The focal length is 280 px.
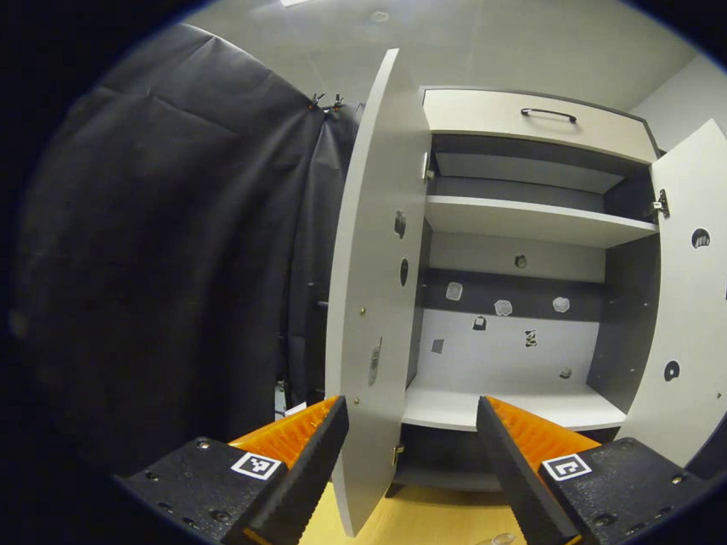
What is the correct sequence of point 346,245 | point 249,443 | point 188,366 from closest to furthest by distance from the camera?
1. point 249,443
2. point 346,245
3. point 188,366

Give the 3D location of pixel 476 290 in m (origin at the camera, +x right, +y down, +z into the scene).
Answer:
(0.279, 0.051, 0.627)

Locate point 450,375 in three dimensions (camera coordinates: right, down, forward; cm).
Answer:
(21.9, 30.8, 63.5)

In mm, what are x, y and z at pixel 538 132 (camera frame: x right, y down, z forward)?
(298, -296, 354)

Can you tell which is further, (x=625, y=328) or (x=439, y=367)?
(x=439, y=367)

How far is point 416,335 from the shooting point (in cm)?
60.1

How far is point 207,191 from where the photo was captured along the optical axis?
528 millimetres

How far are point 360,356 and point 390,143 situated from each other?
8.99 inches

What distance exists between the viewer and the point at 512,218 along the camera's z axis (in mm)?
446

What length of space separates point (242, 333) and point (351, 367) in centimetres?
58.2

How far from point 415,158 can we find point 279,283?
584 millimetres

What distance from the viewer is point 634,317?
329mm

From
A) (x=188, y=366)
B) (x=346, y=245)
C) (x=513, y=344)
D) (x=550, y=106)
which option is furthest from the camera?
(x=513, y=344)

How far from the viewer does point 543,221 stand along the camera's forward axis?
420 mm

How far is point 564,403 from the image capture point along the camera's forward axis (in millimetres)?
398

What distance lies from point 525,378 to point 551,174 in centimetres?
58.9

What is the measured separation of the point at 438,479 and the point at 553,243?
0.683 meters

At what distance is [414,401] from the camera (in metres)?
0.477

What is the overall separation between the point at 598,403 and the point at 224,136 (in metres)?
1.106

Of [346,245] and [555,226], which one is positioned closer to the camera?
[346,245]

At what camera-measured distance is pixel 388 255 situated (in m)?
0.274

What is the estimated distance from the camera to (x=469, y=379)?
60.8 cm

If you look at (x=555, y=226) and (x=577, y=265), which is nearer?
(x=555, y=226)
